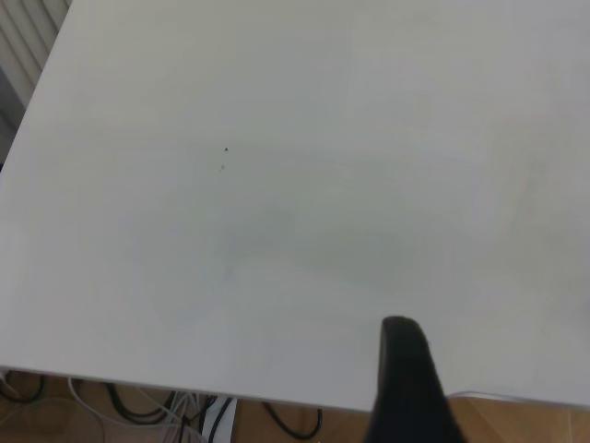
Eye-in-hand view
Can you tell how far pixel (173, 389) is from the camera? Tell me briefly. Pixel (173, 389) sits about 471 millimetres away.
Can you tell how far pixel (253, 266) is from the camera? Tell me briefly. 509 millimetres or so.
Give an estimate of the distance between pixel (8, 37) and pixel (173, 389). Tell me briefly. My estimate is 532 millimetres.
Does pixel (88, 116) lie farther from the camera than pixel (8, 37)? no
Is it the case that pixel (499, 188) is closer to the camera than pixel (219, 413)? yes
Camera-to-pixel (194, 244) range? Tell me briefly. Maybe 522 millimetres.
